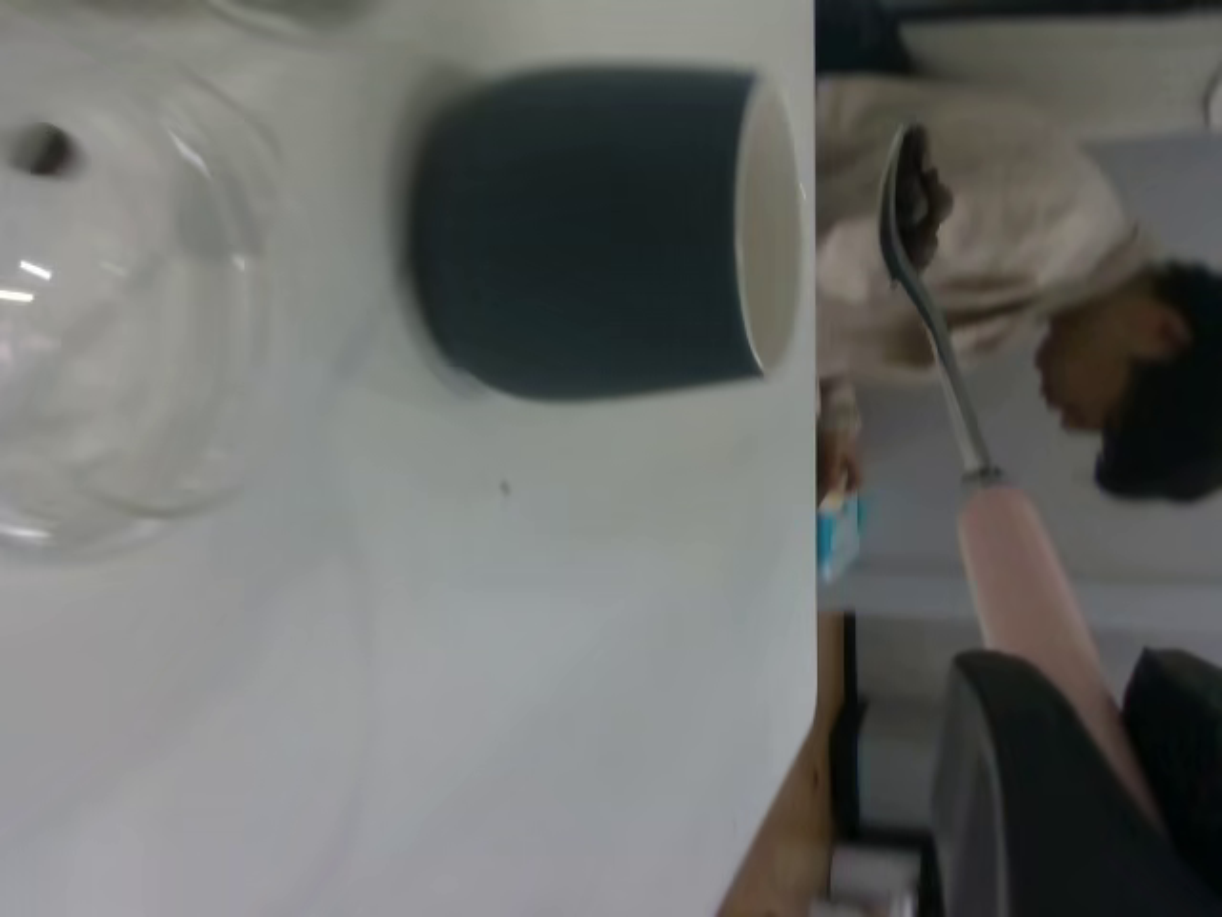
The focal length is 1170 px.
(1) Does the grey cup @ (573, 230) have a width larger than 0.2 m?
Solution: Nope.
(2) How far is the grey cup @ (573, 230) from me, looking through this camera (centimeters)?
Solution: Approximately 28.3 cm.
